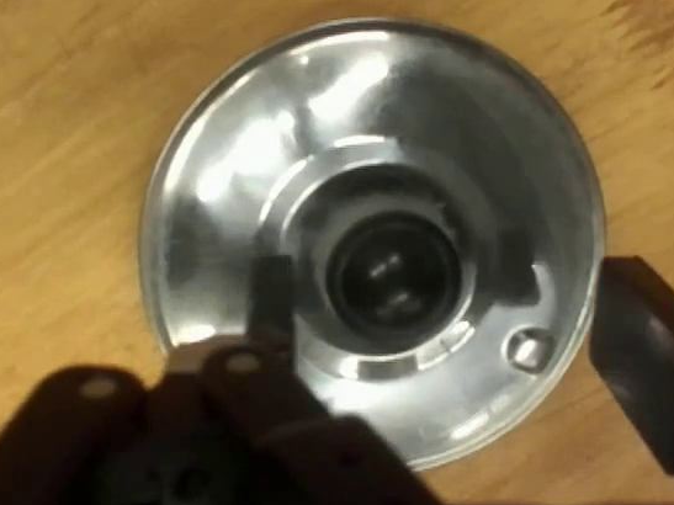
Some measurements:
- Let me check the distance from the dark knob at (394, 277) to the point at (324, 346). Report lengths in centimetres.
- 2.0 cm
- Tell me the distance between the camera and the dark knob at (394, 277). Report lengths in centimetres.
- 17.8 cm
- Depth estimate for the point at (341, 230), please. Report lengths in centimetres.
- 17.7 cm
